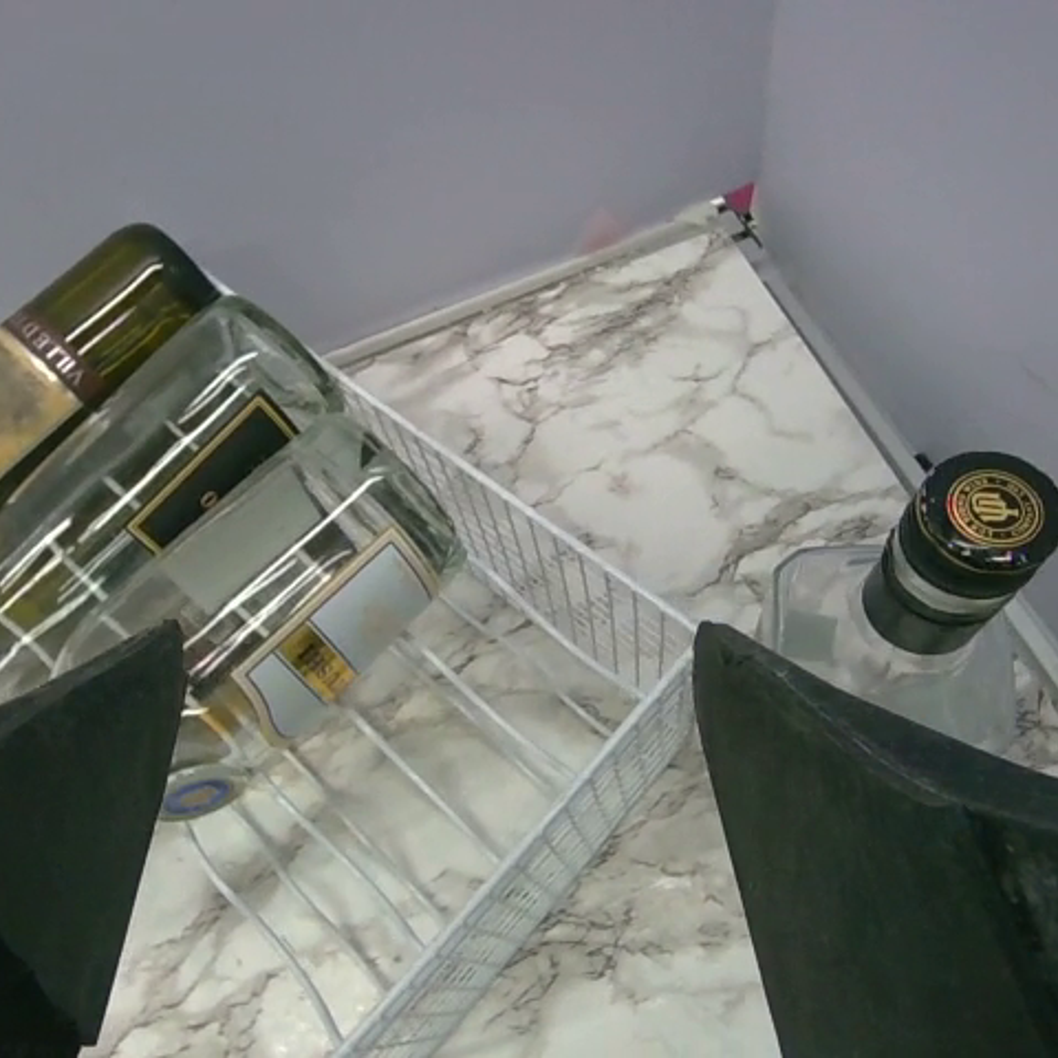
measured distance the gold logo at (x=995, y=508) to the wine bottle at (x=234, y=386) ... 285 millimetres
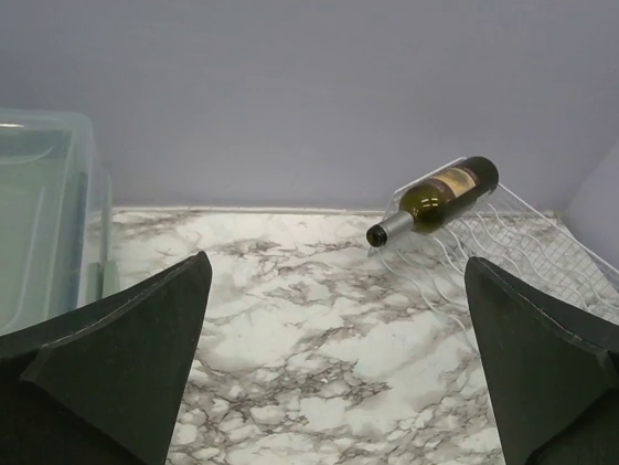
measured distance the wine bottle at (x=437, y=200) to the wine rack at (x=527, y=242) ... 383 millimetres
